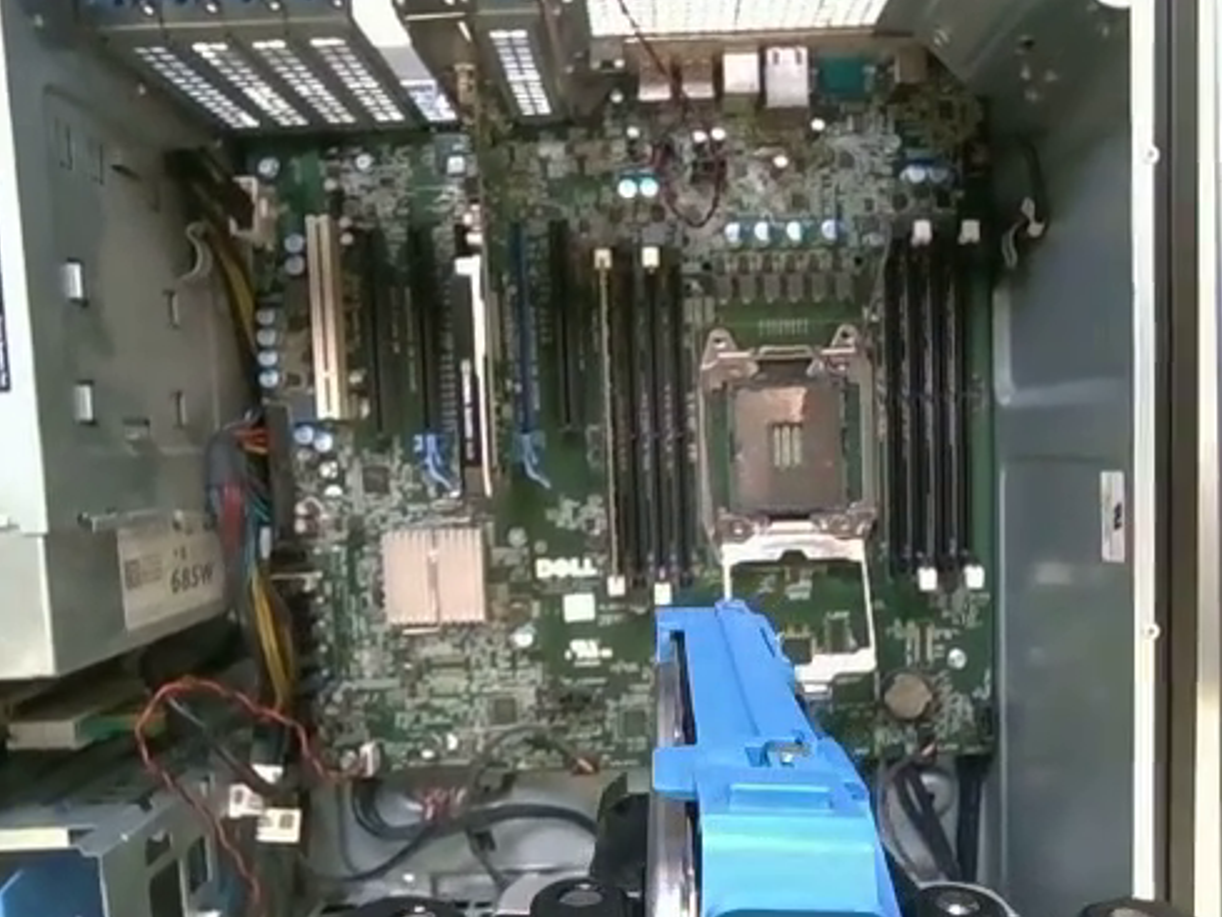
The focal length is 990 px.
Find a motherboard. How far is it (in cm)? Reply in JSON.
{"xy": [630, 361], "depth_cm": 43.5}
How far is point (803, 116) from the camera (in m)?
0.424
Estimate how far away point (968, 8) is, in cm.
33.2
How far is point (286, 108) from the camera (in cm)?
39.9
